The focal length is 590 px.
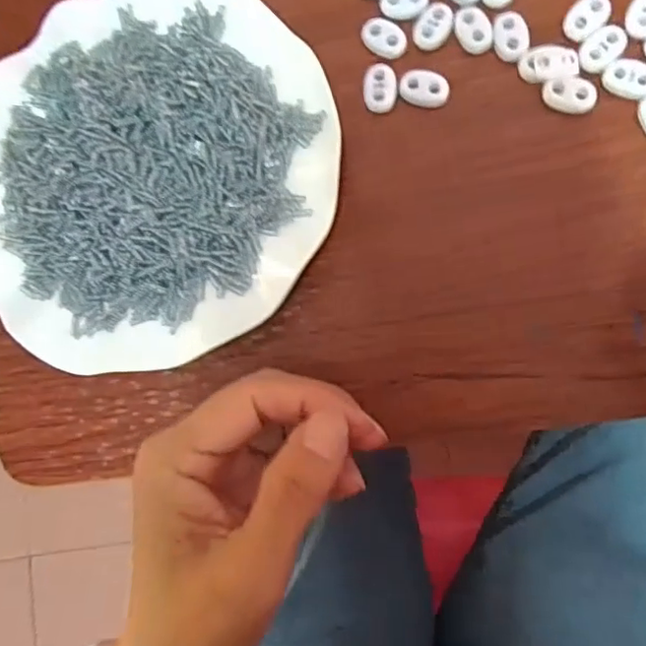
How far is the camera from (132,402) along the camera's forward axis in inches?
11.15

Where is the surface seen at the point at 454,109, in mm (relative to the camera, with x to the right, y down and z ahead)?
(62, -100, 275)

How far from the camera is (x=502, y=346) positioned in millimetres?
263

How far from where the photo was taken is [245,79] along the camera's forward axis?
0.895 feet

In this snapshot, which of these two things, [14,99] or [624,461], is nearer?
[14,99]

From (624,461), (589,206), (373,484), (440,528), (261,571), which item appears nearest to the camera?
(261,571)

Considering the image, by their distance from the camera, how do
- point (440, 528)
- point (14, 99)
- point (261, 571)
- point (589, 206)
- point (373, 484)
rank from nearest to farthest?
point (261, 571)
point (589, 206)
point (14, 99)
point (373, 484)
point (440, 528)

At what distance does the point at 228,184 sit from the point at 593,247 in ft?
0.54

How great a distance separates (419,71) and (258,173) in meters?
0.09

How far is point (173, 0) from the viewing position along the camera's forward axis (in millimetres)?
288

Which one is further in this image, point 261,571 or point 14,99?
point 14,99

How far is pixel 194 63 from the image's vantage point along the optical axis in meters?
0.28

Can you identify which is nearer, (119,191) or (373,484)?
(119,191)

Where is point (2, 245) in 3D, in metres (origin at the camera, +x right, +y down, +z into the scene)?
(-0.153, -0.037, 0.281)

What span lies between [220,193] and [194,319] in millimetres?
60

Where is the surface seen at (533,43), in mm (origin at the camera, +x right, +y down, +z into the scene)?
(97, -129, 269)

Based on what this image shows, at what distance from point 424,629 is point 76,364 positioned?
29.4cm

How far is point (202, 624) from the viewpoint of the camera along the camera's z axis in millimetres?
190

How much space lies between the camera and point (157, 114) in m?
0.28

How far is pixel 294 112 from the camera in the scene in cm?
26.7

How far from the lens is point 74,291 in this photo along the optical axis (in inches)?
10.89

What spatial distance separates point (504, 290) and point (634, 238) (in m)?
0.06

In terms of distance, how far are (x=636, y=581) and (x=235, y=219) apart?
297 millimetres
